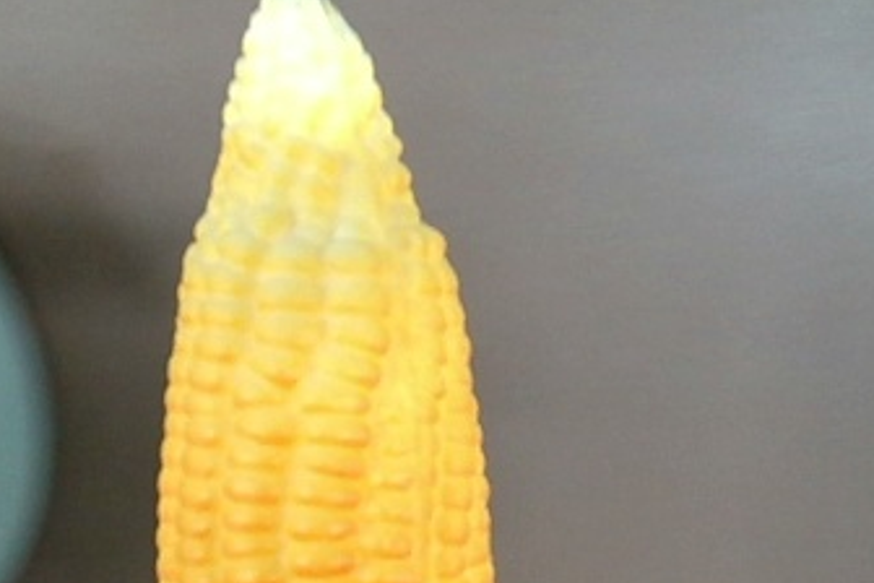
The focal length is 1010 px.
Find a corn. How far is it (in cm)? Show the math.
Pixel: (323, 488)
Edges: (159, 507), (487, 507)
Apparent span = 487 - 159 = 328 px
Real span ~ 4.1 cm
Depth = focal length * real span / apparent span = 1010 * 4.1 / 328 = 12.6 cm
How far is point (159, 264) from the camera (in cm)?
39.0
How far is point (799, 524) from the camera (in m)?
0.392
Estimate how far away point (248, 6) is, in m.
0.364
